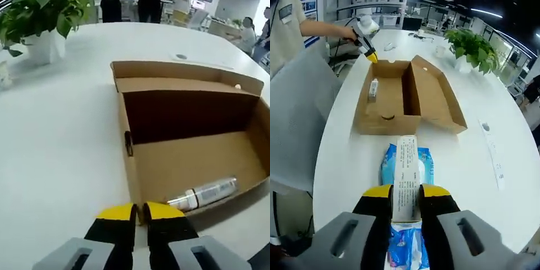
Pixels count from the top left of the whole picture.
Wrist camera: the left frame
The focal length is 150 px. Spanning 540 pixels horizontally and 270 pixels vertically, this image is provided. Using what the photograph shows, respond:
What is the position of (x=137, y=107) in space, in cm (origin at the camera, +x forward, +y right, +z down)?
(20.7, 0.3, -3.9)

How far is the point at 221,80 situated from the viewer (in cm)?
34.6

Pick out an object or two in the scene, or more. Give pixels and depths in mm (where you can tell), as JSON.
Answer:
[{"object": "white table", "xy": [38, 145], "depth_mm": 230}, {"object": "small cup", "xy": [3, 74]}, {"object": "clear bottle", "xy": [203, 194]}, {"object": "brown cardboard shoe box", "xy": [193, 135], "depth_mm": 259}, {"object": "potted plant", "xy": [41, 12]}]

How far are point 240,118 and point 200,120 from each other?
11.5 centimetres

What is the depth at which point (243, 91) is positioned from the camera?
9.84 inches

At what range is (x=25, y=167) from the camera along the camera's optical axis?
204 millimetres

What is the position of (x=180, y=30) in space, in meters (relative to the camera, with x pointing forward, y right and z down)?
(0.756, 0.286, -0.681)

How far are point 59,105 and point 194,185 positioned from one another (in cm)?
30.6

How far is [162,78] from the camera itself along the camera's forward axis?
319 millimetres

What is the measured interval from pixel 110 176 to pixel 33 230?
0.156 metres

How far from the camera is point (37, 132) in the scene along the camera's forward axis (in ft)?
0.810

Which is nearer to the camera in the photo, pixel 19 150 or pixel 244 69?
pixel 19 150

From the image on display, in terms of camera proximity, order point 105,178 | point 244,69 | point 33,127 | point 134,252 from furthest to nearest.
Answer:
point 244,69 → point 33,127 → point 105,178 → point 134,252

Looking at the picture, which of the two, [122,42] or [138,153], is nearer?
[138,153]

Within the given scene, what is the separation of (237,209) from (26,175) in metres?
0.361

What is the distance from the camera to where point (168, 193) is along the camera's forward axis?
0.645 ft

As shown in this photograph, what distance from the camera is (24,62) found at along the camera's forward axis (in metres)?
0.435

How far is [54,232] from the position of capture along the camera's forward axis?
0.503 ft
